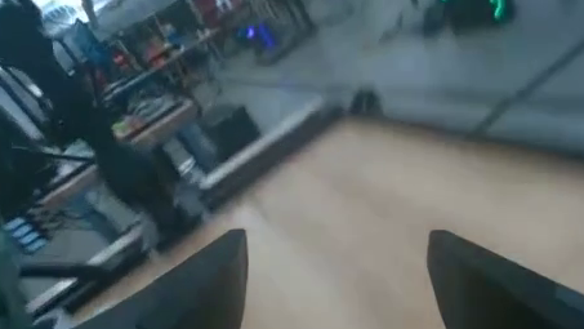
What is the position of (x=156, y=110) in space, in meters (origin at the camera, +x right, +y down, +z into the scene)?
(-0.695, -0.276, 2.163)

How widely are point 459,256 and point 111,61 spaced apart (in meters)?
4.290

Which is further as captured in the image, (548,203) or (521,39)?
(521,39)

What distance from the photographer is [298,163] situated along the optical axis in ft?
2.379

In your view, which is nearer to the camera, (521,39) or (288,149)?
(288,149)

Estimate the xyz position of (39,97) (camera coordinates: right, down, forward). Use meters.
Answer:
(-0.354, -0.093, 0.590)

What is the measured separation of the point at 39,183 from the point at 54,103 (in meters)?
1.613

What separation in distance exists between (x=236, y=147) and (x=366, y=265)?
6.911 ft

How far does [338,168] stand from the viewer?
628 millimetres

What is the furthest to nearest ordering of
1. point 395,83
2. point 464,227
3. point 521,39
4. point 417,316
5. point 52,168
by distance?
point 395,83, point 521,39, point 52,168, point 464,227, point 417,316

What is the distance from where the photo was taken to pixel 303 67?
495.1 centimetres

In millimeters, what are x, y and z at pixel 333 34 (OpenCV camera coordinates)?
(487, -1528, 4973)

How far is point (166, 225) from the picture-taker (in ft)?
2.298

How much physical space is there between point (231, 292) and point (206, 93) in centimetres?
521.5

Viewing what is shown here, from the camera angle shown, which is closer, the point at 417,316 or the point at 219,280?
the point at 219,280

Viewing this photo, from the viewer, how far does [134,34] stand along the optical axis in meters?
4.830

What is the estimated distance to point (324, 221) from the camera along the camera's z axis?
520mm

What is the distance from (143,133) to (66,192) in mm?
413

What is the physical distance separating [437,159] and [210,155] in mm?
1956

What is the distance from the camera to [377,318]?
0.344 m

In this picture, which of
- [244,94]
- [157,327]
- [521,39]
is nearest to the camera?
[157,327]

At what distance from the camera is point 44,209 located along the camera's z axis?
1.814 m

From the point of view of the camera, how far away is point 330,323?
0.368 meters
